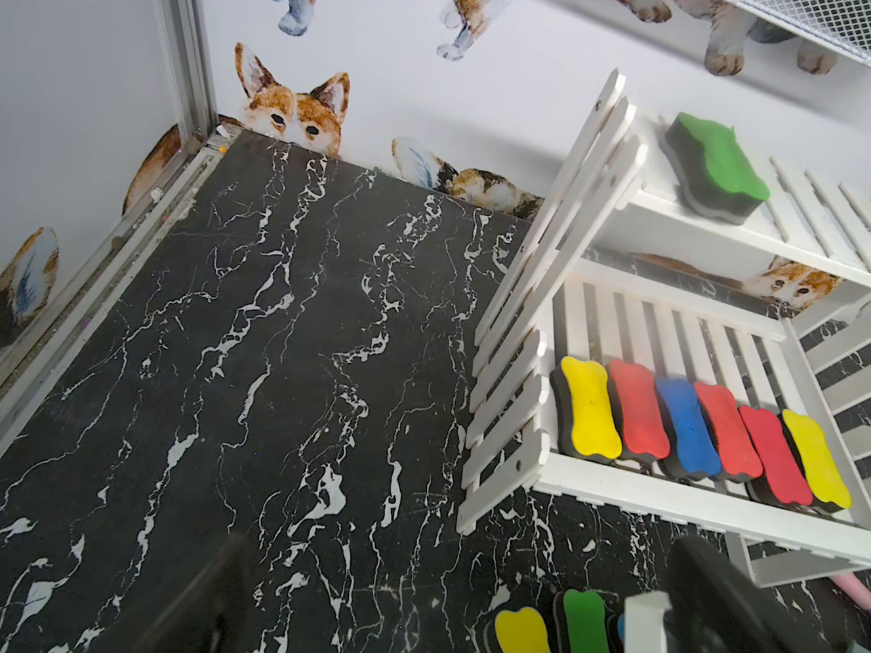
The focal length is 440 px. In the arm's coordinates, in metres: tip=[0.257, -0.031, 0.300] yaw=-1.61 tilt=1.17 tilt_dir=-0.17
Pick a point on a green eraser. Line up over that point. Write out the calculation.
Green eraser: at (722, 186)
Going straight down, the gripper lands at: (338, 650)
Error right in the picture ≈ 0.139 m
Error up in the picture ≈ 0.169 m
Picture right, in the arm's axes = (cos(yaw), sin(yaw)) = (cos(-1.61), sin(-1.61)) = (-0.039, -0.999)
Picture up, in the arm's axes = (-sin(yaw), cos(yaw)) = (0.999, -0.039)
Move = error right × picture right + error up × picture up = 0.139 × (-0.039, -0.999) + 0.169 × (0.999, -0.039) = (0.163, -0.145) m
Goal = tip + move = (0.257, -0.031) + (0.163, -0.145) = (0.420, -0.176) m
Distance to move = √(0.163² + (-0.145)²) = 0.218 m
Already lined up (within 0.02 m)? 0.218 ≥ 0.02, so no
